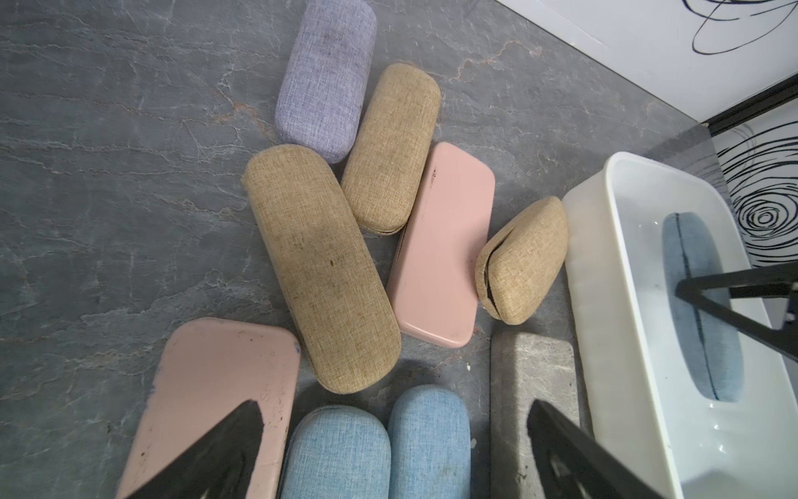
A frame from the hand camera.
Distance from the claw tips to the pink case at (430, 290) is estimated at 0.119 meters.
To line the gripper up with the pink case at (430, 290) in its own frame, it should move 0.026 meters to the right and 0.030 meters down.
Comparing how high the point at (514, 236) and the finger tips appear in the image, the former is higher.
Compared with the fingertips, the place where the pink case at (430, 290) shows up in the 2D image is higher.
